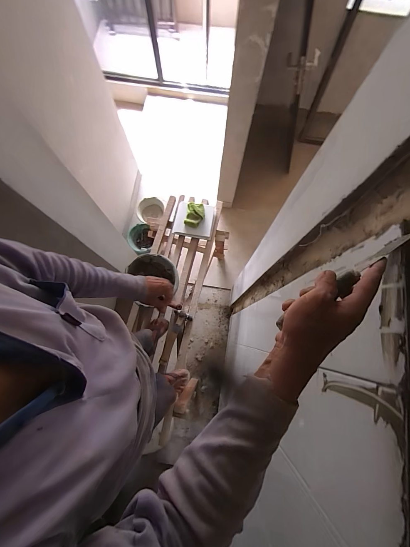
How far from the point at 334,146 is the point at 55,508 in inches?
26.95

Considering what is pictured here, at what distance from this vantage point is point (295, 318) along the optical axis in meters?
0.242

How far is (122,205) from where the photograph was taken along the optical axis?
6.108 feet

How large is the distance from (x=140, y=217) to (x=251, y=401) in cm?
195.7

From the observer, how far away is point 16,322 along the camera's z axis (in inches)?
8.71

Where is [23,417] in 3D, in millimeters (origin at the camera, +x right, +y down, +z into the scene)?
(-133, 106, 179)

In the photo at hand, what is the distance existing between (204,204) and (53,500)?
134.7 centimetres

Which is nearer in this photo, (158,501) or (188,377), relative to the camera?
(158,501)

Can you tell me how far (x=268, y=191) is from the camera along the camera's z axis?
6.791 ft

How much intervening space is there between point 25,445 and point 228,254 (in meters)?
2.011

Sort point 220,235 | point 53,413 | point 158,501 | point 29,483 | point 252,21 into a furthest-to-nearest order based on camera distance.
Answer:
point 220,235, point 252,21, point 158,501, point 53,413, point 29,483

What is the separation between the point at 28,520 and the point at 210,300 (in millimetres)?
1938

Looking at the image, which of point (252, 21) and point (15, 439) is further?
point (252, 21)

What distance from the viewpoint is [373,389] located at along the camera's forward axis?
30.1cm

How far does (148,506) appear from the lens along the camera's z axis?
242mm

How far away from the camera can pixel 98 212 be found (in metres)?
0.980

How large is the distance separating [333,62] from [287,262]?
88.51 inches

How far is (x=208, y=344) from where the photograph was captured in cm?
203.8

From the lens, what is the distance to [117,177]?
172.1cm

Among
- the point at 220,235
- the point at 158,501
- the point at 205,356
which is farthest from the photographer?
the point at 205,356

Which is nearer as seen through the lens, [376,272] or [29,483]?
[29,483]

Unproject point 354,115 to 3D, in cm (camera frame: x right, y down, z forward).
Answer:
(27.2, -28.7, 45.2)

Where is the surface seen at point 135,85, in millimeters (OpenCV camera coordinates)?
(-639, -1718, 2274)
